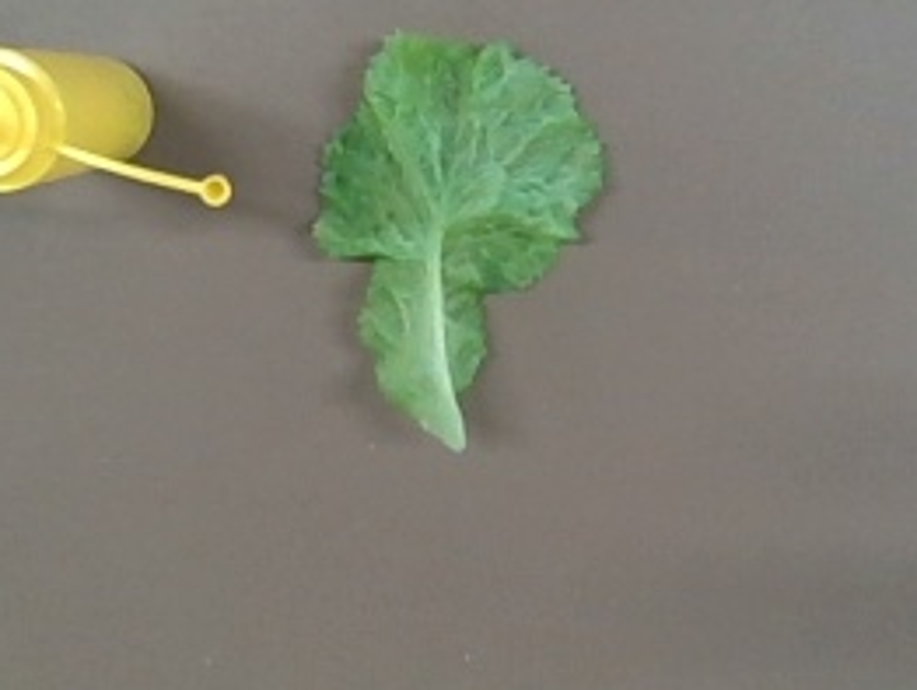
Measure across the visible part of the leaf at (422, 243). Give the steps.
True span ≈ 14.0 cm
Edge pixels: (367, 345), (525, 56)
Span in pixels = √((525 - 367)² + (345 - 56)²) = 329 px
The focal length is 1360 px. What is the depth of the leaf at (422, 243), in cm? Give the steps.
Distance = focal length · true span / span in pixels = 1360 · 14.0 / 329 = 57.9 cm
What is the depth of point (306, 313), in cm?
60.2
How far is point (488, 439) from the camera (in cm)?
61.1
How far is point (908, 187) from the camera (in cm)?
58.8
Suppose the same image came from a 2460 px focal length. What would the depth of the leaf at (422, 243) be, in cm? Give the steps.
Distance = focal length · true span / span in pixels = 2460 · 14.0 / 329 = 104.7 cm
